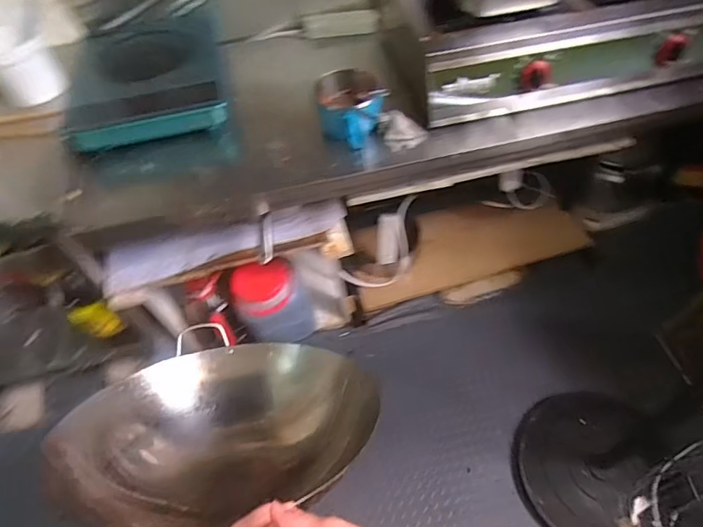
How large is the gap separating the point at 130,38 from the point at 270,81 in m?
0.345

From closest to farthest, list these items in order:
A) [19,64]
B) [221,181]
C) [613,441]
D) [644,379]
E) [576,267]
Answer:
[221,181], [19,64], [613,441], [644,379], [576,267]

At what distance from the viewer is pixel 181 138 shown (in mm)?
1060

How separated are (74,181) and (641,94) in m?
1.219

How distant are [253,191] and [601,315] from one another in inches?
45.02

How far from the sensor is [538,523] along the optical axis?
45.02 inches

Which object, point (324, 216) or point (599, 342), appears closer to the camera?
point (324, 216)

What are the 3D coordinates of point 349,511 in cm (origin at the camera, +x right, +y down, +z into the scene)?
(-0.1, 62.1, 118.1)

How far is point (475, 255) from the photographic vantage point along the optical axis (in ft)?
5.181

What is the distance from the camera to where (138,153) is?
1046mm

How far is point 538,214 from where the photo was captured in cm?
154.0

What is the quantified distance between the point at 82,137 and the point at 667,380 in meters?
1.618

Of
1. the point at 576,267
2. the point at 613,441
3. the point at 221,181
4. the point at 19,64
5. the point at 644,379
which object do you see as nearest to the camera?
the point at 221,181

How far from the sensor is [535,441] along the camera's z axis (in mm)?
1217

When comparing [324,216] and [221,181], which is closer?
[221,181]

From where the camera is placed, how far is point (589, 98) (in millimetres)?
1011

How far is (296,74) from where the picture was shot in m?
1.342

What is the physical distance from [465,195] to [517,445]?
0.787 meters

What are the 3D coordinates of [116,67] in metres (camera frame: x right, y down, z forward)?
(-0.566, -0.475, 1.205)

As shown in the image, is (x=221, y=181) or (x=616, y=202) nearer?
(x=221, y=181)

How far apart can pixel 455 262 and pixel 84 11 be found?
1199mm

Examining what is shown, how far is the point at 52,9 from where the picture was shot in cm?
108.0

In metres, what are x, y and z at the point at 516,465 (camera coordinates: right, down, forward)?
(0.442, 0.536, 1.223)
